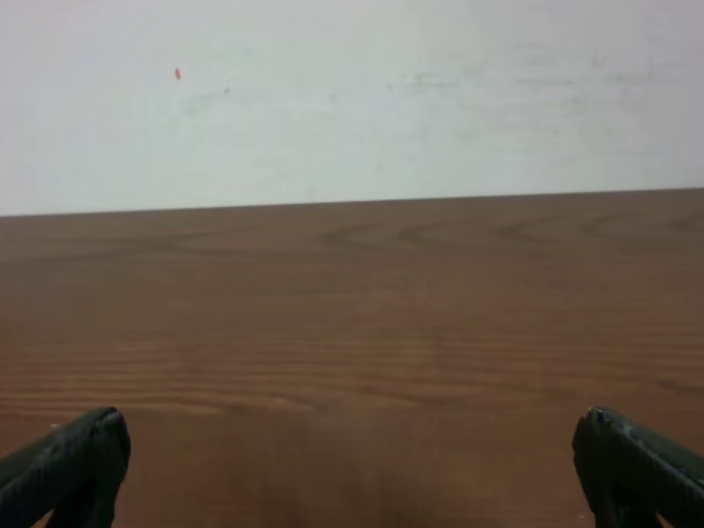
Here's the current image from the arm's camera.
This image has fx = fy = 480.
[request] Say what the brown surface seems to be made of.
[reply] Wood, or a wood-look laminate.
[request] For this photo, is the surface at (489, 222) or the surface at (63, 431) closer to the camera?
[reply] surface at (63, 431)
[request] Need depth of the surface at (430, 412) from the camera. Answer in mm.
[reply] 314
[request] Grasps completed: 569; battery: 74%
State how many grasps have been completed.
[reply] 569 grasps
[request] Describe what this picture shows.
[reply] Two dark gripper fingers reach in from the lower corners in front of a brown wood-grain surface, with a scuffed white surface above it.
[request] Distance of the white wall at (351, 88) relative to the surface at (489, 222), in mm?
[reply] 225
